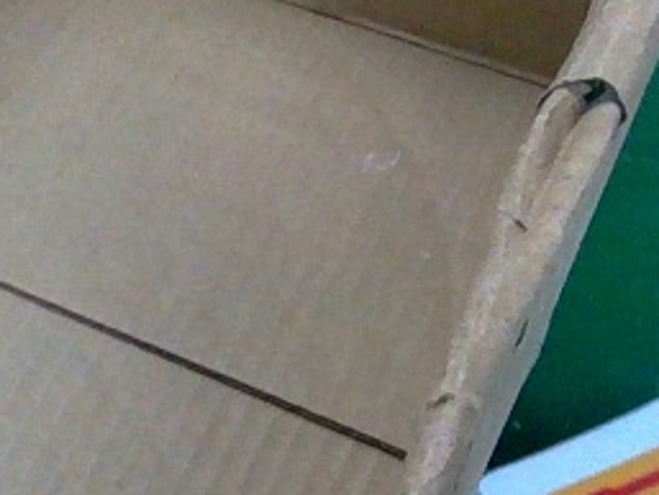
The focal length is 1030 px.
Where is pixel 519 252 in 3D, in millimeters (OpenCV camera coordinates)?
(18, 1, 99)

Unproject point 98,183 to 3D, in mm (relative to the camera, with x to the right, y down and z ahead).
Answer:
(-76, -20, 337)

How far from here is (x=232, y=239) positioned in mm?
327

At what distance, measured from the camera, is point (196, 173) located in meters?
0.341

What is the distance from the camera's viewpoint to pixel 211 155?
1.132 ft

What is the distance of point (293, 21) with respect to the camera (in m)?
0.378

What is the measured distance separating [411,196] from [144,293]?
0.300 feet

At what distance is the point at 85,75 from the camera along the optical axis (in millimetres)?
362

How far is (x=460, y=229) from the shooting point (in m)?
0.333

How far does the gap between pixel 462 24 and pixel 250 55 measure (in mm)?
74

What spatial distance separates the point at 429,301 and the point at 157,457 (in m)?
0.095

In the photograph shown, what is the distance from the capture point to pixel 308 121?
35.4cm

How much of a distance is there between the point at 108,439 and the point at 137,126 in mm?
114

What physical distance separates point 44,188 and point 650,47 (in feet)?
0.830

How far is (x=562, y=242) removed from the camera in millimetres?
103

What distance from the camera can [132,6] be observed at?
0.380 metres

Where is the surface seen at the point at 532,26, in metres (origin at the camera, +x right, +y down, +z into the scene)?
(0.066, -0.072, 0.351)
